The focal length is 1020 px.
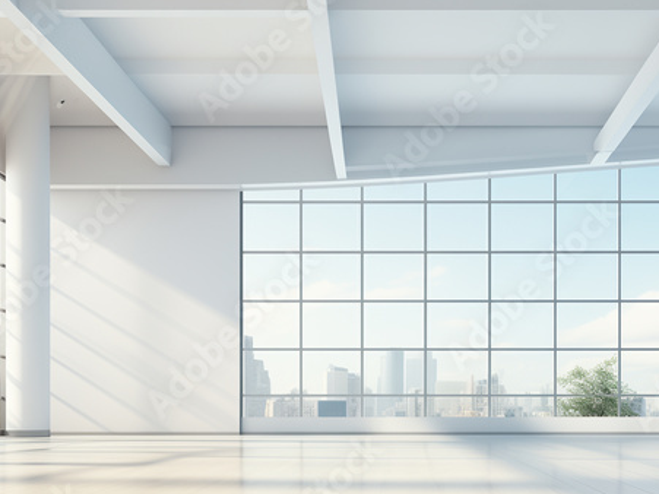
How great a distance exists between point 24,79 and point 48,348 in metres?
5.73

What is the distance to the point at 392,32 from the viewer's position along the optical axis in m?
16.3

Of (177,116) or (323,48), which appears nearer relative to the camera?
(323,48)

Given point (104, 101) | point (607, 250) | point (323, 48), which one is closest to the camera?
point (323, 48)

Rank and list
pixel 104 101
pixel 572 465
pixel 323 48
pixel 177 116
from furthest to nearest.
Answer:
1. pixel 177 116
2. pixel 104 101
3. pixel 323 48
4. pixel 572 465

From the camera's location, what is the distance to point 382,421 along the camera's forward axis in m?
26.4

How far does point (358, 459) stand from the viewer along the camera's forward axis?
45.7 feet

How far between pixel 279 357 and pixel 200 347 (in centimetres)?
538

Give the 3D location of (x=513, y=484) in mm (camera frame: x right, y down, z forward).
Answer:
(1754, 2259, 9633)

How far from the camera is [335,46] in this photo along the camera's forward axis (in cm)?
1709

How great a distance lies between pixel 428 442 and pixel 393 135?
6.83 m

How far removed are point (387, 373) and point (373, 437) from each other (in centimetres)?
660

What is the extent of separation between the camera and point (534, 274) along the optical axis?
3159 cm

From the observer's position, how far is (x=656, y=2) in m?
13.2

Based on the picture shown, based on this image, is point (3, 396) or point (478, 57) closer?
point (478, 57)

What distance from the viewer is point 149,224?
25.6 m

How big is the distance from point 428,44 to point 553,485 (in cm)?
937

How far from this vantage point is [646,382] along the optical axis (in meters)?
33.0

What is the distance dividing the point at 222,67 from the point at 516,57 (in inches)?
217

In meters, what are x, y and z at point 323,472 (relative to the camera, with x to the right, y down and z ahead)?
(-0.06, 2.49, 11.25)

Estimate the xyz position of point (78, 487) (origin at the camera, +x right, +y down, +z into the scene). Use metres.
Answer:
(-2.29, 2.20, 9.41)

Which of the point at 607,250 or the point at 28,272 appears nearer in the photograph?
the point at 28,272

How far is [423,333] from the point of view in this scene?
3043 cm
